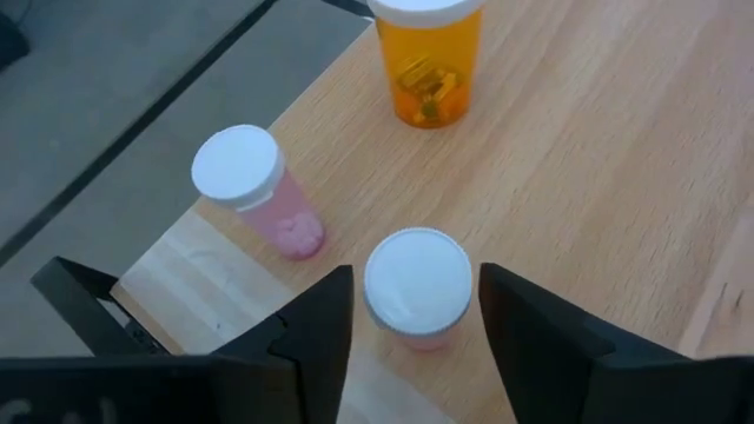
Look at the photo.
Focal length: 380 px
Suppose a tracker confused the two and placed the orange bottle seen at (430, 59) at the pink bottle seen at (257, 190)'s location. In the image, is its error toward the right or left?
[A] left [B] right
A
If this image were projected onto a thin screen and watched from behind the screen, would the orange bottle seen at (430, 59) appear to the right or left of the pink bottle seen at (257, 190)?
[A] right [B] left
B
